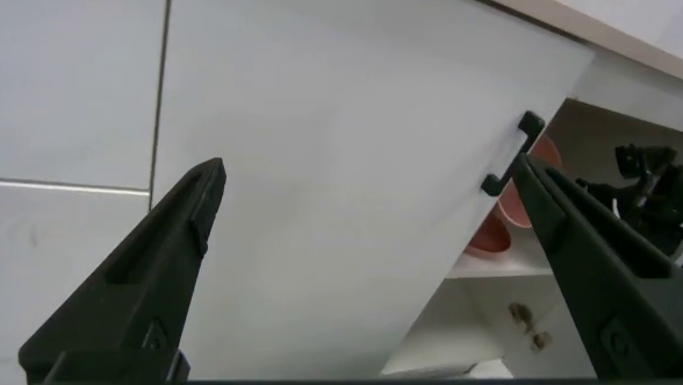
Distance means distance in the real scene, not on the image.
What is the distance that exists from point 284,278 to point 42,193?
22.1cm

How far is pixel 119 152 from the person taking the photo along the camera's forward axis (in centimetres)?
27.3

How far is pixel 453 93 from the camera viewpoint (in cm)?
32.7

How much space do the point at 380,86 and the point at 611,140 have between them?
24.25 inches

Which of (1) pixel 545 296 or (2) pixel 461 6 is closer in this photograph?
(2) pixel 461 6

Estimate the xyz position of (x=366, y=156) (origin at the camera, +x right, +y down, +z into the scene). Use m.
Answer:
(0.023, -0.032, 0.339)

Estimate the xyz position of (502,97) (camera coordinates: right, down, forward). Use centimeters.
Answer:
(14.7, -8.7, 34.7)

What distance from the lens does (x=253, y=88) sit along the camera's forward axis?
0.273m

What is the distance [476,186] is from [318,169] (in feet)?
0.611

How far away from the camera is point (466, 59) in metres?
0.310

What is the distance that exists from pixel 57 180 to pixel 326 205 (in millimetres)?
208

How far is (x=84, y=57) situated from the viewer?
23.2cm

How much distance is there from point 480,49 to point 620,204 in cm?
36.0

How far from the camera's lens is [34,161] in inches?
10.23

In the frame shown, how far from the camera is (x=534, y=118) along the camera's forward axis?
37.0 centimetres

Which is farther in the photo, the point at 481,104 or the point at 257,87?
the point at 481,104

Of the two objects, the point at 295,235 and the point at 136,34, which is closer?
the point at 136,34

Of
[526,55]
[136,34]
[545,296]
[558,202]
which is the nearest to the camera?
[558,202]

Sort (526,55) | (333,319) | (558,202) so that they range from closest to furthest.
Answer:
(558,202) → (526,55) → (333,319)

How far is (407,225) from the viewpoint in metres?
0.414

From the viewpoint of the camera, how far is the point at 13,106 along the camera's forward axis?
0.779 feet

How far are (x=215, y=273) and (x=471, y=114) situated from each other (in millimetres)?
284

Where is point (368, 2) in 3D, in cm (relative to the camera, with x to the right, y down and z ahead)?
(1.9, -12.8, 25.9)
